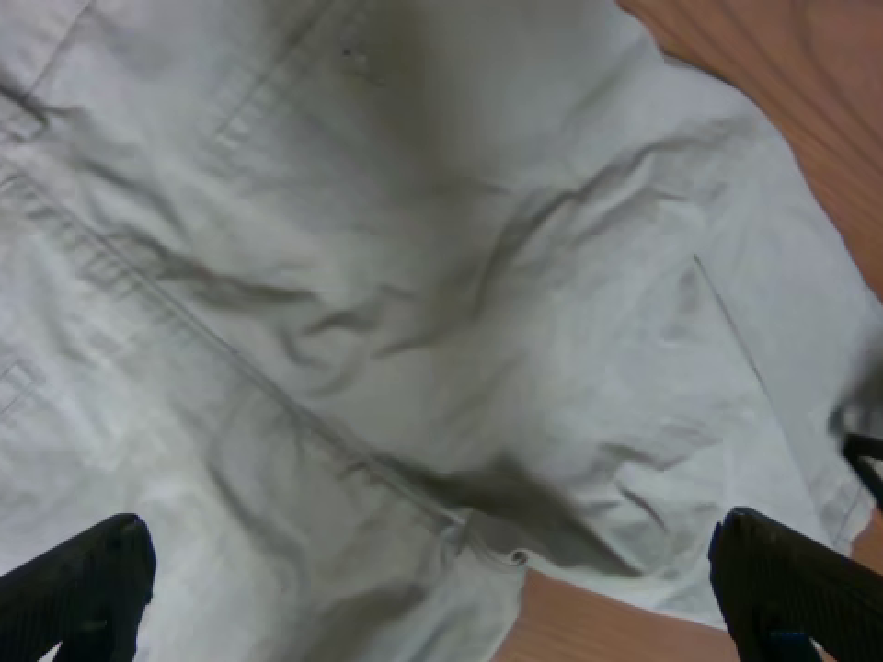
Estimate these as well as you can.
Question: In order to align with the cloth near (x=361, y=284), should the arm translate left or right? Return JSON.
Answer: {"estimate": "left"}

Question: With 5 inches more along my pointing direction, would I still be short of the cloth? Return JSON.
Answer: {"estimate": true}

